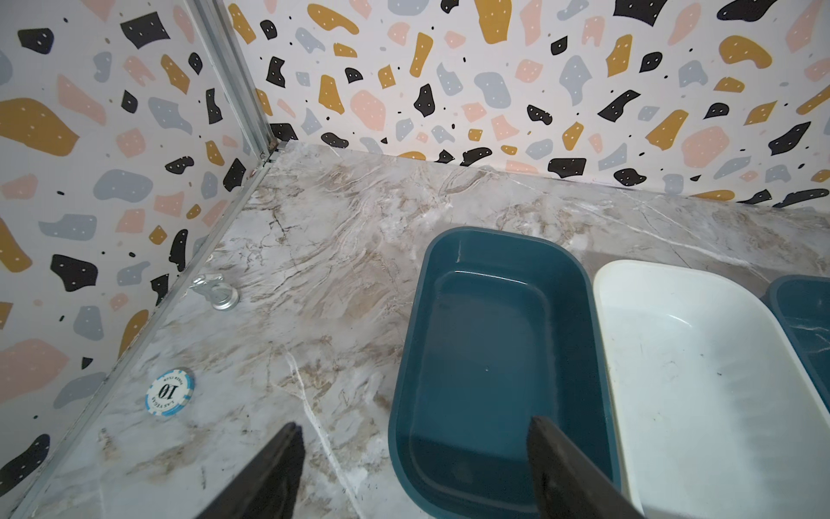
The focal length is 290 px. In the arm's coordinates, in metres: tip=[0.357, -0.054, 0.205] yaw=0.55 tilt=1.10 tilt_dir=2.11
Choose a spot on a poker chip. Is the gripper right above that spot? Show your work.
Poker chip: at (171, 390)
Spot straight below the gripper: (405, 468)
Gap right in the picture ~ -0.227 m
Gap up in the picture ~ 0.064 m
Picture right, in the arm's axes = (cos(yaw), sin(yaw)) = (cos(0.55), sin(0.55)) = (0.853, 0.523)
Picture up, in the arm's axes = (-sin(yaw), cos(yaw)) = (-0.523, 0.853)
Move = gap right * picture right + gap up * picture up = -0.227 * (0.853, 0.523) + 0.064 * (-0.523, 0.853) = (-0.227, -0.064) m
New position = tip + move = (0.357, -0.054) + (-0.227, -0.064) = (0.130, -0.118) m
Length of the move = sqrt((-0.227)**2 + (-0.064)**2) = 0.236 m
Lined up (within 0.02 m)? 0.236 >= 0.02, so no
